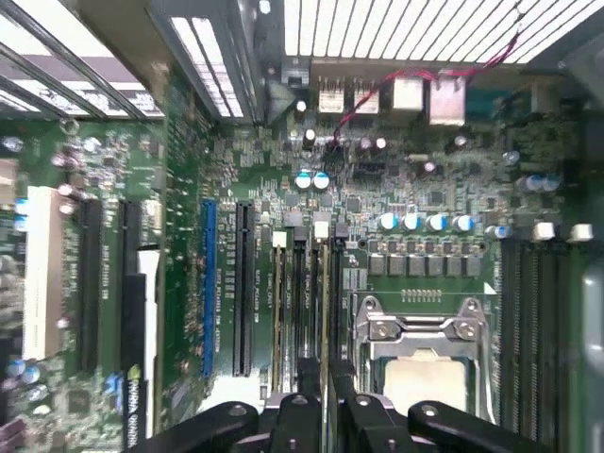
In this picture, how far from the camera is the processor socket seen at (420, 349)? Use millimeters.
197 millimeters.
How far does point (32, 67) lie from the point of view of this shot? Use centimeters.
14.0 centimeters.
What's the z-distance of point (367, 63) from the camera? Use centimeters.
17.3 centimeters.
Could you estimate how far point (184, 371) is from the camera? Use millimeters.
155 millimeters.
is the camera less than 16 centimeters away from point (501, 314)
No.
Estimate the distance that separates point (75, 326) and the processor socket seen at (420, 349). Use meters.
0.182 meters.
